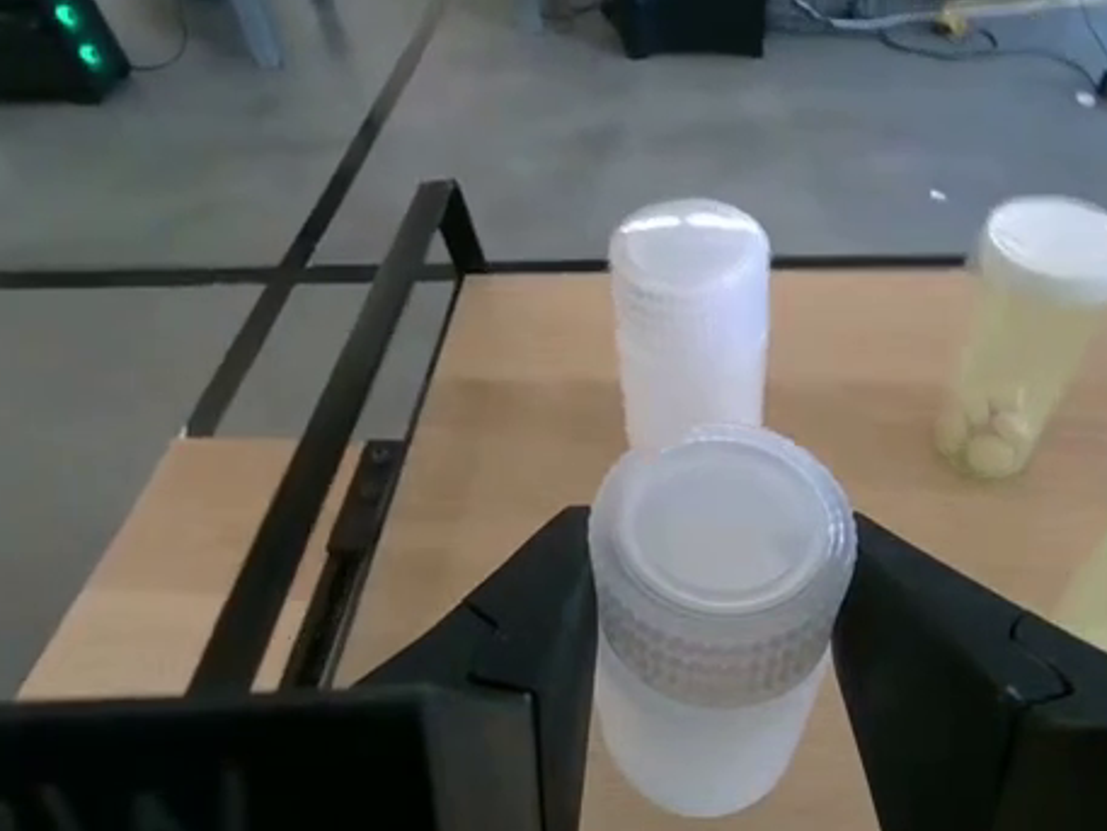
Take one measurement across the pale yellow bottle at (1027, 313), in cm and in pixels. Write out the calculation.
True size ≈ 6.4 cm
Opposite edges: (957, 466), (1079, 202)
Size in the image = √((1079 − 957)² + (466 − 202)²) = 291 px
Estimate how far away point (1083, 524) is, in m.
0.18
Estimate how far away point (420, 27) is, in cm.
287.5
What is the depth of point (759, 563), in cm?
9.2
